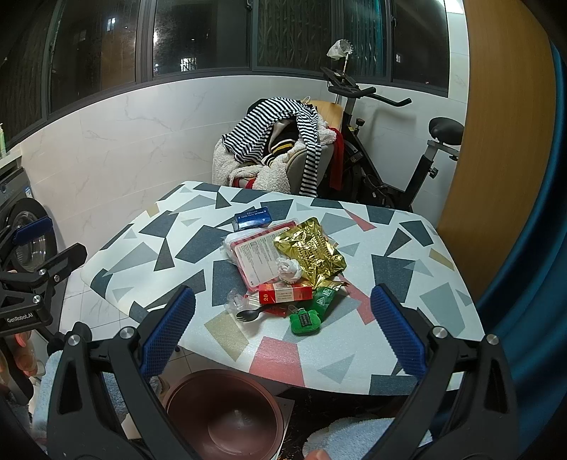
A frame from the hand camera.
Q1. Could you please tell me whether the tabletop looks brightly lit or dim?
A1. Brightly lit

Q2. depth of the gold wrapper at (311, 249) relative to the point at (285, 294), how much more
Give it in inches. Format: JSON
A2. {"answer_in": 3.5}

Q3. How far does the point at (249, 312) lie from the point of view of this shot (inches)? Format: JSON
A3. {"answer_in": 12.9}

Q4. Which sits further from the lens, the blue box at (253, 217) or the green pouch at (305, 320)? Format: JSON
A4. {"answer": "blue box"}

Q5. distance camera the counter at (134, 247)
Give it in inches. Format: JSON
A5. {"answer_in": 19.5}

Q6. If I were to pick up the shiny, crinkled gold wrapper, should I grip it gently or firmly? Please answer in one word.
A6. Gently

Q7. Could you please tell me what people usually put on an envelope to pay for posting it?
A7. A postage stamp

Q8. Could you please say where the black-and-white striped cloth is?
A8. It is draped over the chair behind the table.

